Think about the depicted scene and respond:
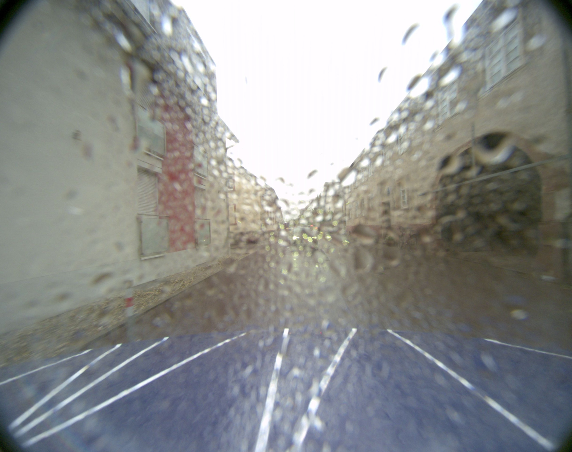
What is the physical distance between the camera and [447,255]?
8.05 metres

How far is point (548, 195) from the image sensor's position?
4.40 meters

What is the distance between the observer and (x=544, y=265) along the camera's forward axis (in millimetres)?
4499

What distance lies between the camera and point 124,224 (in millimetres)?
4780

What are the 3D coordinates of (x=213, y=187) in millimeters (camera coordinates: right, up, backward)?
(-3400, 1889, -9307)

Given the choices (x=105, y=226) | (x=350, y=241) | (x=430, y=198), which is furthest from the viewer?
(x=350, y=241)

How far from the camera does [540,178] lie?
4.51 m

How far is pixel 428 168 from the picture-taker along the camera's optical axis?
27.8ft

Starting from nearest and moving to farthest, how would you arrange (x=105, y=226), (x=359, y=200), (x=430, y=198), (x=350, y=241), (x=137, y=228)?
1. (x=105, y=226)
2. (x=137, y=228)
3. (x=430, y=198)
4. (x=350, y=241)
5. (x=359, y=200)

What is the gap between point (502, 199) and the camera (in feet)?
26.8

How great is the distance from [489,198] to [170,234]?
11.4 metres

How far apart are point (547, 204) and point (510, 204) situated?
16.8 feet

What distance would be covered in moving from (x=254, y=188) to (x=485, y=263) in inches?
655

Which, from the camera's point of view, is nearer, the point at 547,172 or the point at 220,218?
the point at 547,172

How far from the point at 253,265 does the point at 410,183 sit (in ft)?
27.8

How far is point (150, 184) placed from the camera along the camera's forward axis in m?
5.82

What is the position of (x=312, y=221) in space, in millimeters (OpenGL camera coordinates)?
(6847, 1861, -55110)

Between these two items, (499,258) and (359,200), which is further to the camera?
(359,200)

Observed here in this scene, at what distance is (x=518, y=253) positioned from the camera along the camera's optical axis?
7302 mm

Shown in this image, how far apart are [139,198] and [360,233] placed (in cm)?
1700

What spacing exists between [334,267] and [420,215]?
16.6ft

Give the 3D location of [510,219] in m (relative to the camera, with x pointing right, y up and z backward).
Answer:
(9.15, 0.35, -8.22)
